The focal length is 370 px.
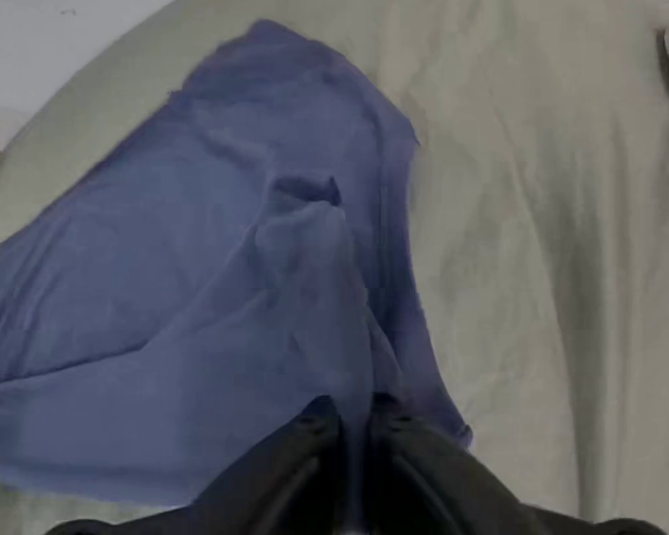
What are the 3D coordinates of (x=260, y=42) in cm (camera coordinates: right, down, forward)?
(-9.0, -26.6, 38.7)

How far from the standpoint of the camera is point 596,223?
18.0cm

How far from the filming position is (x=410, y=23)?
1.045 feet

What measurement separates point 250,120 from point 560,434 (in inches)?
13.18

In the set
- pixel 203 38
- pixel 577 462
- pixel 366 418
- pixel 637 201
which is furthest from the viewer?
pixel 203 38

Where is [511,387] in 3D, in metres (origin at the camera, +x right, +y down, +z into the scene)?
(0.086, 0.060, 0.166)

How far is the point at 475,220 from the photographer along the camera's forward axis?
210mm

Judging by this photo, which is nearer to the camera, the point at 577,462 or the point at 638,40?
the point at 577,462

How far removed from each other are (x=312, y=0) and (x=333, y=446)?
524mm

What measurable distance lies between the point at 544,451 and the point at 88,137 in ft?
2.26

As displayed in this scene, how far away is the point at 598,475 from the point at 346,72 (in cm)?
34.5

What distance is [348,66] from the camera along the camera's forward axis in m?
0.31

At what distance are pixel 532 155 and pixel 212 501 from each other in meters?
0.24

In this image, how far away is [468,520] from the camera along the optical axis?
5.1 centimetres

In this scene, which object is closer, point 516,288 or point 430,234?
point 516,288

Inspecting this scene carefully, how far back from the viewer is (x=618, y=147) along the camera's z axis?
192 millimetres

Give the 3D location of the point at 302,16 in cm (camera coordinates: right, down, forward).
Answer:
(-4.4, -31.8, 40.5)

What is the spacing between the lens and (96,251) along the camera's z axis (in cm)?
32.7

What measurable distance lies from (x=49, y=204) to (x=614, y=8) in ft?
2.48

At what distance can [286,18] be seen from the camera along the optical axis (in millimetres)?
419

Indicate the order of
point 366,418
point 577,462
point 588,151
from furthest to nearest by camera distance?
point 588,151, point 577,462, point 366,418

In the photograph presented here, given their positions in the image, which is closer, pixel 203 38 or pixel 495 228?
pixel 495 228

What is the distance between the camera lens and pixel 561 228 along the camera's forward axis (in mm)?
187
